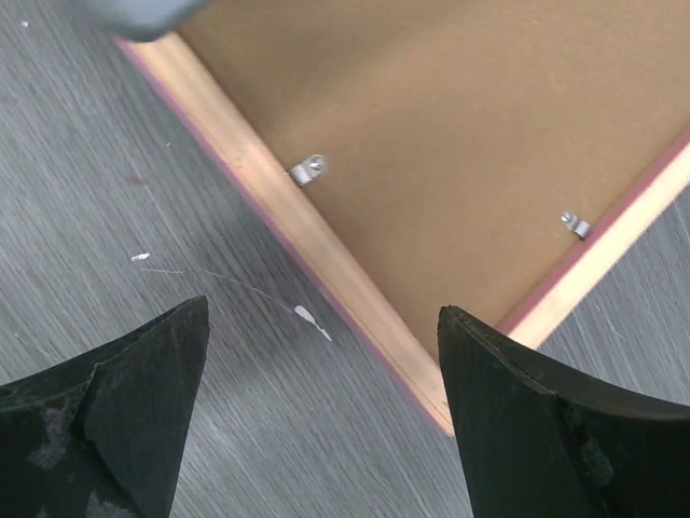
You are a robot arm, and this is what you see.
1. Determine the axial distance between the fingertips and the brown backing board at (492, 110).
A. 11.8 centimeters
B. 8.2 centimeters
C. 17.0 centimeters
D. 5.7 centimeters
A. 11.8 centimeters
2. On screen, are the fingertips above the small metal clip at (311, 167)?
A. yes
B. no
B. no
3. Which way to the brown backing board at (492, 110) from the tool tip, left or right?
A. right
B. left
A. right
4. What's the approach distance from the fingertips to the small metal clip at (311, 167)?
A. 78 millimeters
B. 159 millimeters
A. 78 millimeters
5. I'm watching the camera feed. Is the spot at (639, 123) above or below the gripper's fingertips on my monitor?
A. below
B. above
B. above
